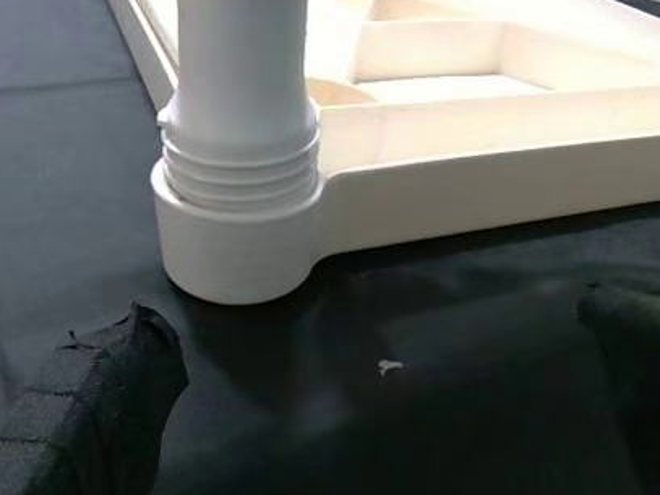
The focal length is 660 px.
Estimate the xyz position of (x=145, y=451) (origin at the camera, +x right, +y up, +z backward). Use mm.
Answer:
(-25, -28, -89)

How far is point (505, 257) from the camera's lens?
0.26 meters

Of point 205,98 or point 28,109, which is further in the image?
point 28,109

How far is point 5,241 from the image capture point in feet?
0.81

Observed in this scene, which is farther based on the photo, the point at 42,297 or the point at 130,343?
the point at 42,297

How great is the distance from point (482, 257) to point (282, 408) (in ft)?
0.36

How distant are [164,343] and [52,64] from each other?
351 millimetres

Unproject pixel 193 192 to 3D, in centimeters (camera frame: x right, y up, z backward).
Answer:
(-4.2, 1.7, -20.4)

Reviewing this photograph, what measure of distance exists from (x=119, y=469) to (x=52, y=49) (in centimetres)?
39.2

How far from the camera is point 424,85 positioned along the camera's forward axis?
0.40 meters

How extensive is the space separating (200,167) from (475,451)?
0.420ft

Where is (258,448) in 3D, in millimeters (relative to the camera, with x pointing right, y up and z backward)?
(-20, -56, -181)

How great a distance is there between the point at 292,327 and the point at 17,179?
0.493 feet

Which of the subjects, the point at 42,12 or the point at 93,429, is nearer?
the point at 93,429

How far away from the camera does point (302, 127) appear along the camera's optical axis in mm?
203

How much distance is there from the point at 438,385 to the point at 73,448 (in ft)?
0.50

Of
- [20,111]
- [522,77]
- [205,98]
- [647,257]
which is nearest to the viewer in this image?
[205,98]

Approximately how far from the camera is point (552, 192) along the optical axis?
0.27 m

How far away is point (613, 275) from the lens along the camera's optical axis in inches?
10.09

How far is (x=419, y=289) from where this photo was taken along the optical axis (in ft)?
0.79

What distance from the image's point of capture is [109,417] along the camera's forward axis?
0.08 metres

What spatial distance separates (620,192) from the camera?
0.28 meters

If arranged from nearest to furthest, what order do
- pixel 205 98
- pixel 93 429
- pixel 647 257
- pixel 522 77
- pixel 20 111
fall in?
pixel 93 429 < pixel 205 98 < pixel 647 257 < pixel 20 111 < pixel 522 77
